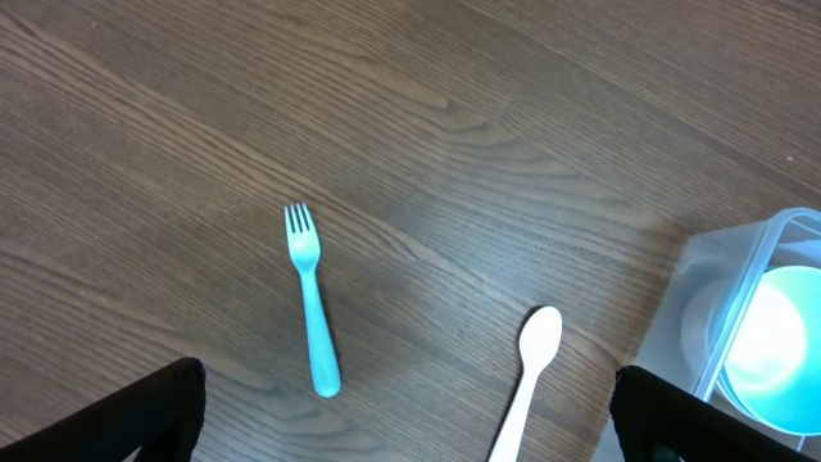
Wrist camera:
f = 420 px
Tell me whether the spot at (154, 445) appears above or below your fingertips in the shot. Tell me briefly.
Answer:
In the shot, the spot at (154, 445) is below the fingertips.
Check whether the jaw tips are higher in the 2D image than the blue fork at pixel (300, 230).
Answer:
No.
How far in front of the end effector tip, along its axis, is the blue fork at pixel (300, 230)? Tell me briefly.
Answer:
It's 23.9cm.
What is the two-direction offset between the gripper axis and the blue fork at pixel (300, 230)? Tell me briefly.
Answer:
It's 9.2cm left and 7.8cm down.
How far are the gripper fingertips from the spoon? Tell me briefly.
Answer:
It measures 27.9cm.
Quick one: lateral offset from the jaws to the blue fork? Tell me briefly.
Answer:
From here, 9.2cm left.
